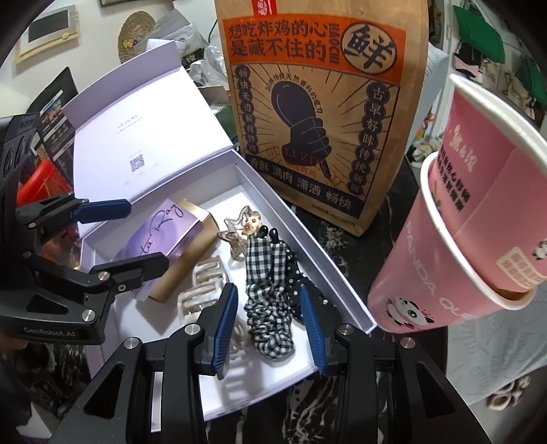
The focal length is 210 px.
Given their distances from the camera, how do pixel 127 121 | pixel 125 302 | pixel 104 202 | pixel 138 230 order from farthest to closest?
1. pixel 127 121
2. pixel 125 302
3. pixel 138 230
4. pixel 104 202

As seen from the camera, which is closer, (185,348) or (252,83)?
(185,348)

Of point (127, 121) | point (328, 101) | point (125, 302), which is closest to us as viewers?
point (328, 101)

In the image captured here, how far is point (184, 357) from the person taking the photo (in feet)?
0.198

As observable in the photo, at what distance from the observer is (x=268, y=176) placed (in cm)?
22.7

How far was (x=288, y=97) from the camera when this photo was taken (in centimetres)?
14.0

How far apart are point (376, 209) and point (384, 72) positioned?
0.119 m

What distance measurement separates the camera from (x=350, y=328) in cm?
7.8

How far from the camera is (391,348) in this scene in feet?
0.223

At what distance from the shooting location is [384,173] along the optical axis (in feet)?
0.444

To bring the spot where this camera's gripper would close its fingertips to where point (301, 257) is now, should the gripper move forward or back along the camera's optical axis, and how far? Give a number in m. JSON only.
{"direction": "forward", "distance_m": 0.049}

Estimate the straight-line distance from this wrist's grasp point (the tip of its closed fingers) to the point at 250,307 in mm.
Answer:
28

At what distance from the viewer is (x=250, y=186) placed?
8.90 inches

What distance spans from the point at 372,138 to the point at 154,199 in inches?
8.76

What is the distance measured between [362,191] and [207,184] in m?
0.171

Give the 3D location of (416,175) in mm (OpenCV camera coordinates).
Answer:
(219, -86, 250)

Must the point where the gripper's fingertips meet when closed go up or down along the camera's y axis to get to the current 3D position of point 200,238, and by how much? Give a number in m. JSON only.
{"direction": "up", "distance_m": 0.031}

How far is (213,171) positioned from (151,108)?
0.146 metres

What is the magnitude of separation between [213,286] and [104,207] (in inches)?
4.84

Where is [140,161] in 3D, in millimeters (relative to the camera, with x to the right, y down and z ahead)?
(-154, -86, 207)

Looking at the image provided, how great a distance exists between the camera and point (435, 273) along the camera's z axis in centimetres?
6.4

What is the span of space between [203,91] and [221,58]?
0.385 ft

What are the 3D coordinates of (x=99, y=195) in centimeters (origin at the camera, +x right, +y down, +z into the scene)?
(-21.0, -4.6, 19.5)

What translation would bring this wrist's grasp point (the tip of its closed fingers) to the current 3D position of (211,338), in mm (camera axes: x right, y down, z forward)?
(-24, 5, -56)

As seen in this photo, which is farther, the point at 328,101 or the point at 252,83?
the point at 252,83

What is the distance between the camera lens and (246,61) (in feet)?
0.425
